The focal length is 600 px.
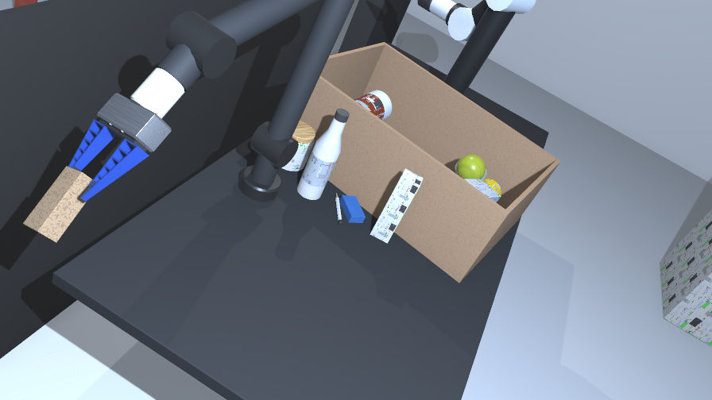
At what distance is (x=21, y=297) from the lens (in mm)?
1448

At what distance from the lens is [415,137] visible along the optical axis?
1.767 meters

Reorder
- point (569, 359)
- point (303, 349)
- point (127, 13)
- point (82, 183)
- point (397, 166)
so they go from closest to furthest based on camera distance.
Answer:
point (82, 183) → point (303, 349) → point (127, 13) → point (397, 166) → point (569, 359)

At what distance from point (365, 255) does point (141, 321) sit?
0.510 m

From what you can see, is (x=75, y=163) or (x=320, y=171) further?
(x=320, y=171)

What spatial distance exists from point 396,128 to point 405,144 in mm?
467

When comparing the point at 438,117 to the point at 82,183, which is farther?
the point at 438,117

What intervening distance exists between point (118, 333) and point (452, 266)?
97.8 centimetres

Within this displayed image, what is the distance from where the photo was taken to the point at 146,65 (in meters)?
1.392

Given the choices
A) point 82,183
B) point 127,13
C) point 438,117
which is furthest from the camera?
point 438,117

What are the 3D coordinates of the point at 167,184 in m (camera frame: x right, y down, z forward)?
(-0.585, -0.048, 1.854)

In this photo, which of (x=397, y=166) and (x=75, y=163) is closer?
(x=75, y=163)

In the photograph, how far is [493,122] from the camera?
5.306ft

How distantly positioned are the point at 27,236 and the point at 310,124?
68.8 cm

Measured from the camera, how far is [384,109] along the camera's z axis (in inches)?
66.04

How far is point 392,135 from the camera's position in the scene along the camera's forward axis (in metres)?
1.346

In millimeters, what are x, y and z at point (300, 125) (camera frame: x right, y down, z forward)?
(-133, -181, 1442)

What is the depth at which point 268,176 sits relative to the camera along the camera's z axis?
1.313 meters

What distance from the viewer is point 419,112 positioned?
5.681 ft

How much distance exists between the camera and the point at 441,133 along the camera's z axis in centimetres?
171.5

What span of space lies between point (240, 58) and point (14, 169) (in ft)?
2.694

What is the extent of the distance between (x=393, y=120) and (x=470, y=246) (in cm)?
58.8

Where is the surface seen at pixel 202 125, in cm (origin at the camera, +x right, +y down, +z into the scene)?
(-47.5, -23.0, 185.0)
